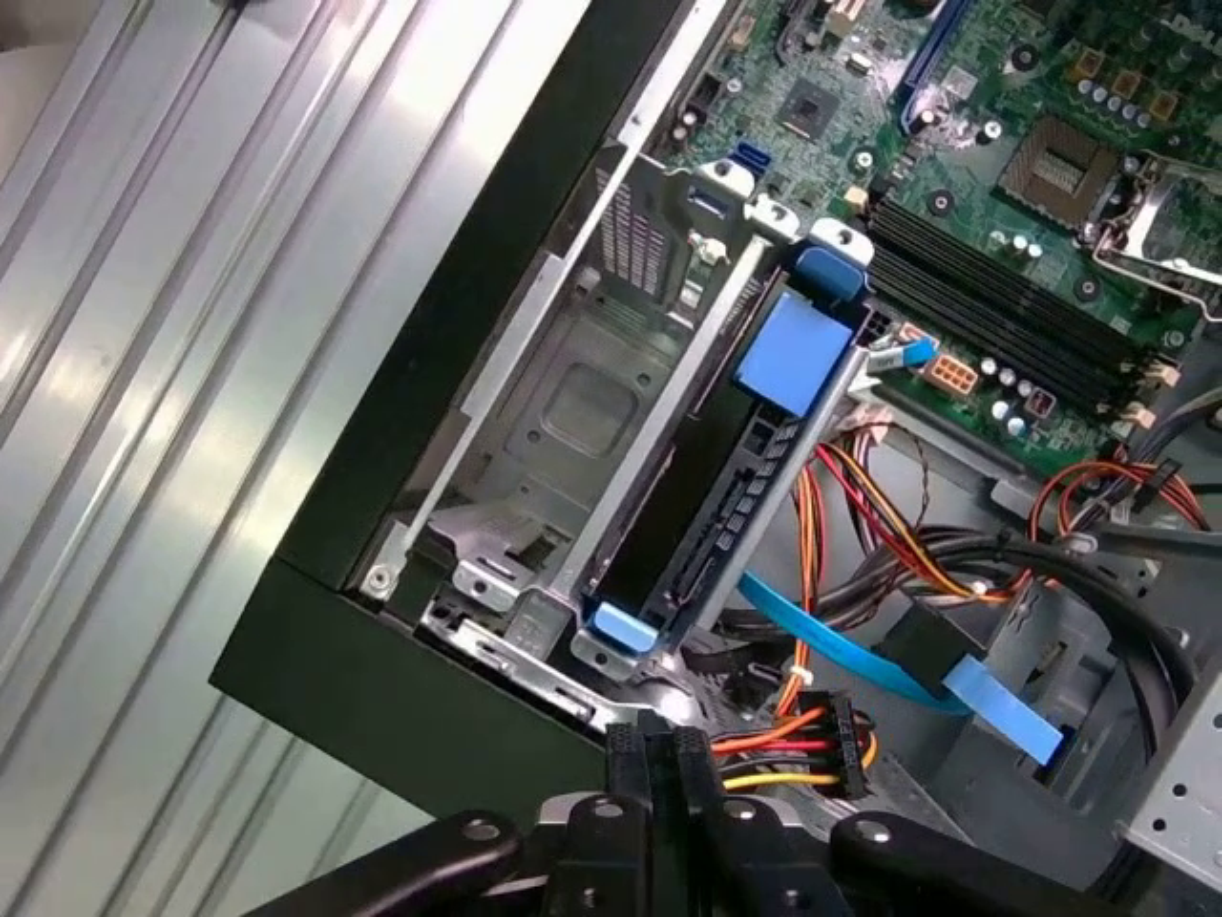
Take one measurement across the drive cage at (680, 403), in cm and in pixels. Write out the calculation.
Physical size ~ 13.8 cm
Edge pixels: (518, 689), (790, 211)
Size in the image = sqrt((790 - 518)**2 + (689 - 211)**2) = 550 px
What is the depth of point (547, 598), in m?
0.197
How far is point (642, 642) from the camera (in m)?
0.188
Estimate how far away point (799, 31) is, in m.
0.332
